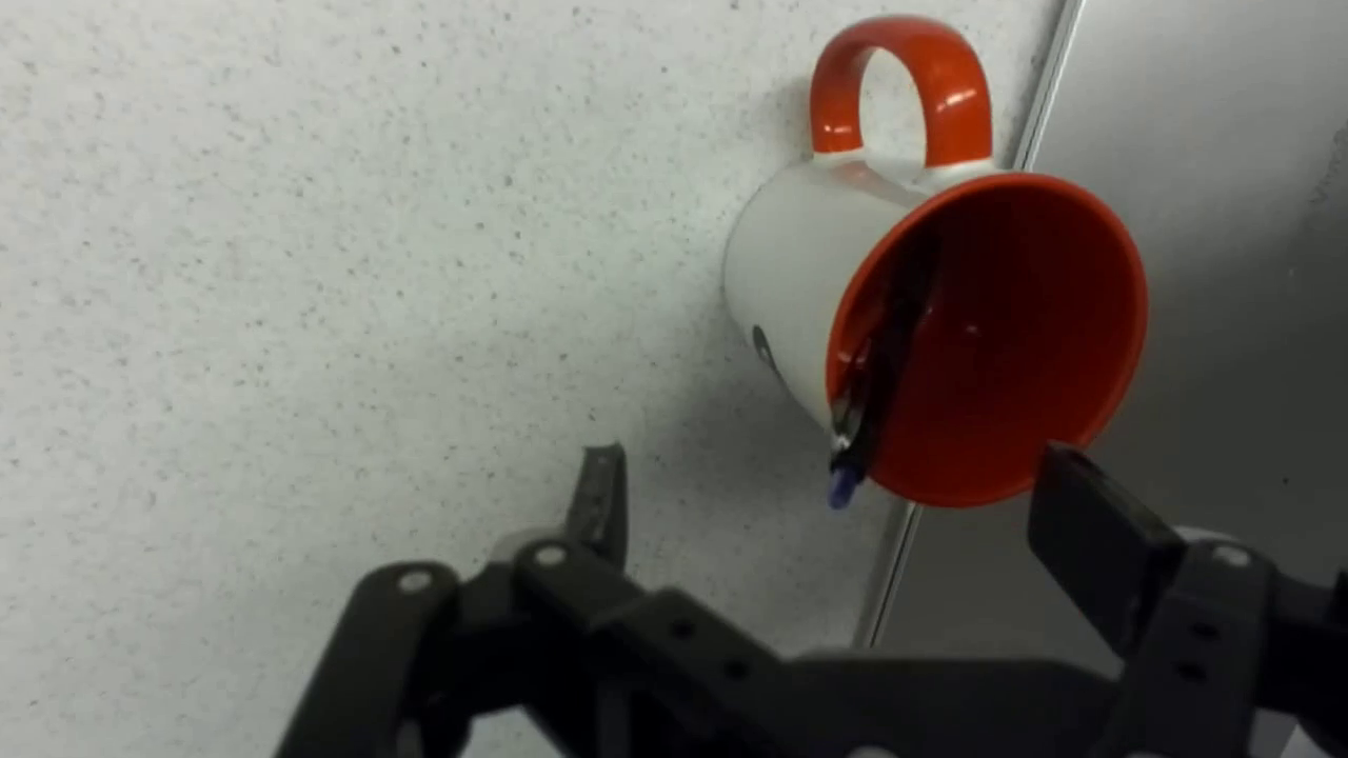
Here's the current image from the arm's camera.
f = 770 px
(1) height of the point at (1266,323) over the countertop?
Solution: 1.6 cm
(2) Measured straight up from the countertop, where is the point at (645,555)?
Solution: 0.0 cm
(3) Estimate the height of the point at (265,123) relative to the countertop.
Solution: 0.0 cm
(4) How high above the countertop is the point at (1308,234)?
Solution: 1.6 cm
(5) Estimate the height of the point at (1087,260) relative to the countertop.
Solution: 8.6 cm
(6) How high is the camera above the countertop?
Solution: 25.6 cm
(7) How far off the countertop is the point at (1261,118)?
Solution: 1.6 cm
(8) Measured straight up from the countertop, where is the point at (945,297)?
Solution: 3.5 cm
